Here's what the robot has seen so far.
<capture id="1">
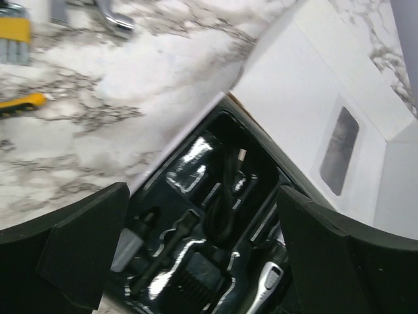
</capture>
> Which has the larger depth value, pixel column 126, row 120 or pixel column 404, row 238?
Pixel column 126, row 120, by depth.
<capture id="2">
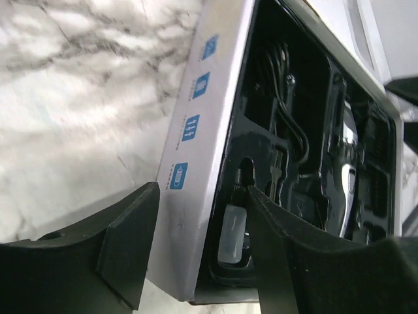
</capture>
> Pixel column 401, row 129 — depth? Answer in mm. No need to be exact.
Roughly 292 mm from the viewpoint.
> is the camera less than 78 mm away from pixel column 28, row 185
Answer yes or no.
No.
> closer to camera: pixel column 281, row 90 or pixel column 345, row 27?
Pixel column 281, row 90, it seems.
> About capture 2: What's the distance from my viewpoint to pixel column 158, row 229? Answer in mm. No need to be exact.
Depth: 151 mm.
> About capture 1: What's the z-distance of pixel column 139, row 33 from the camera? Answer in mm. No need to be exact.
About 294 mm.
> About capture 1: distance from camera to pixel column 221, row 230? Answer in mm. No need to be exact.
Its depth is about 256 mm.
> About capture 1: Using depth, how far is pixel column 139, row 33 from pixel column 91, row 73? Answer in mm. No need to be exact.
75 mm or so.
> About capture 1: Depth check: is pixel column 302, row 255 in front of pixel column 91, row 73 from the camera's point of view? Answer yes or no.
Yes.
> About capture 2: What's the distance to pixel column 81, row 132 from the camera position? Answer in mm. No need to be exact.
Looks like 147 mm.
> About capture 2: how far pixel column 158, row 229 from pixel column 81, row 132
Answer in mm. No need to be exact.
Looks like 72 mm.
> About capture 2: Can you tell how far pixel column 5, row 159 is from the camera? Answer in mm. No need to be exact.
I'd say 125 mm.
